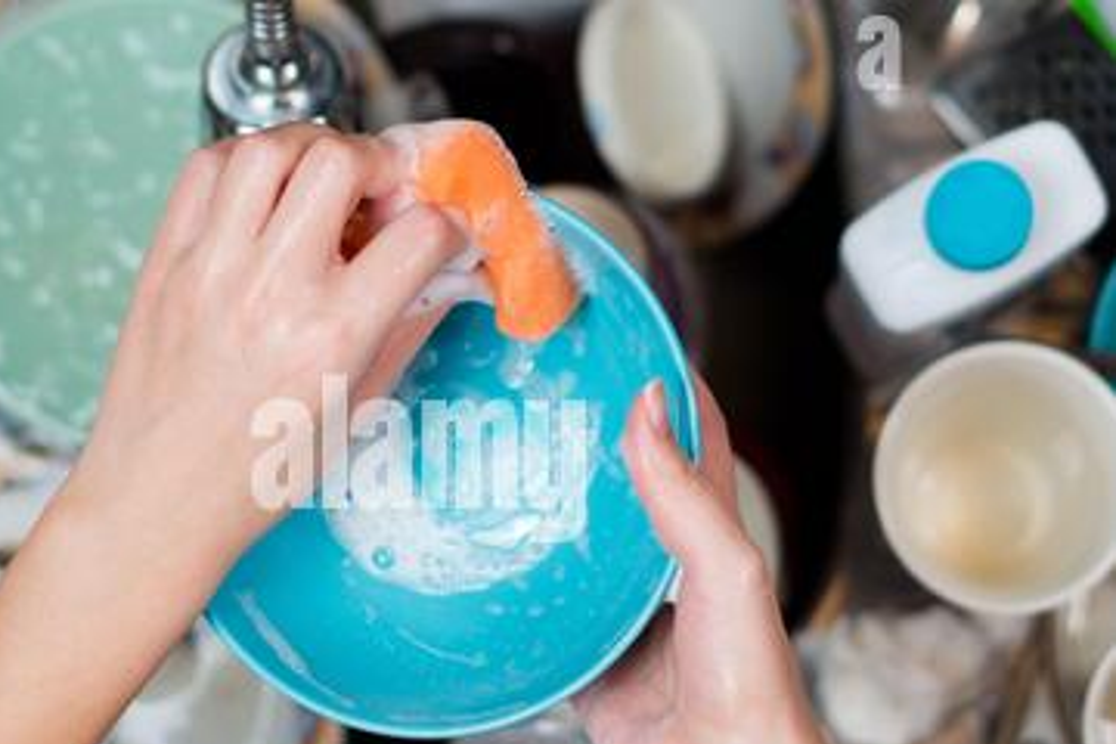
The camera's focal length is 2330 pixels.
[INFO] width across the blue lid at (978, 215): 3.5 cm.
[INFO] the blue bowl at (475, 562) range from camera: 72.1 cm.
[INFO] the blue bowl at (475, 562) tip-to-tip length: 15.8 cm.
